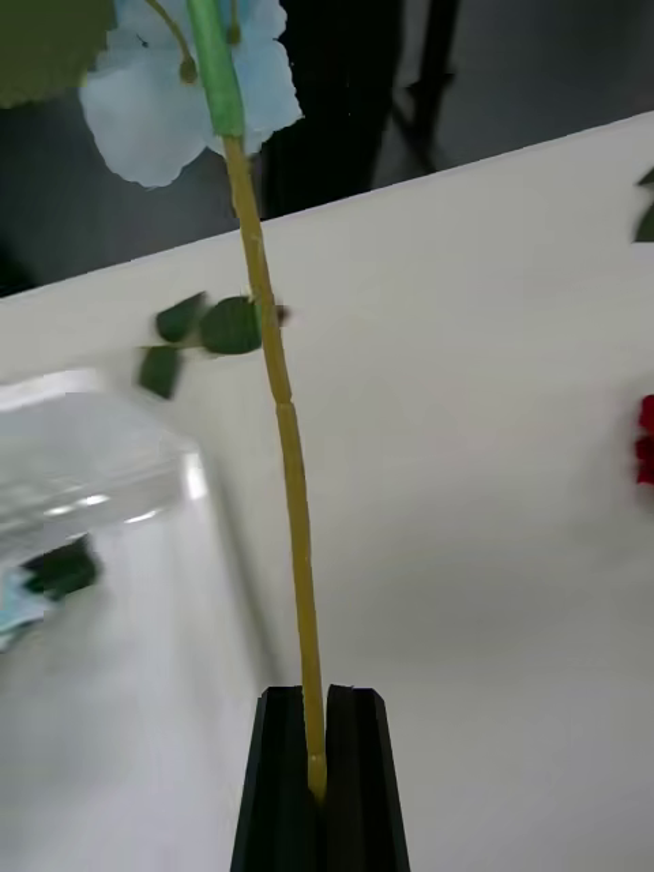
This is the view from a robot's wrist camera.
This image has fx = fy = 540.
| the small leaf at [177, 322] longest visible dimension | 4.0 cm |
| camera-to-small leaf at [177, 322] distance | 40.7 cm |
